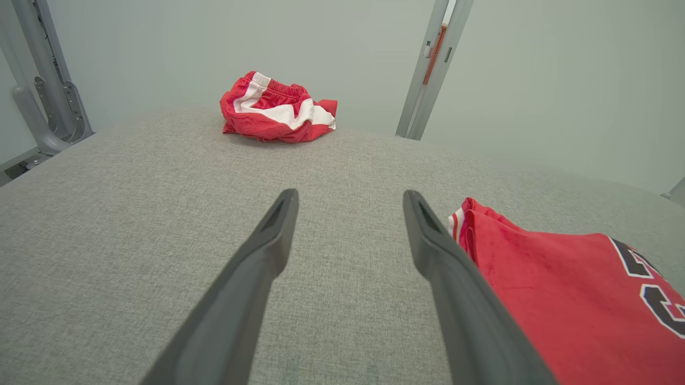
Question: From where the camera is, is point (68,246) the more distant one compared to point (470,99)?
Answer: No

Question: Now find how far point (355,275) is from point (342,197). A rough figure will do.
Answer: 4 in

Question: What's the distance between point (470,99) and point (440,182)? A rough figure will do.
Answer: 19 in

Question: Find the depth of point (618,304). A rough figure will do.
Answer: 7 in

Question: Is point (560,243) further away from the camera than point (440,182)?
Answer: No

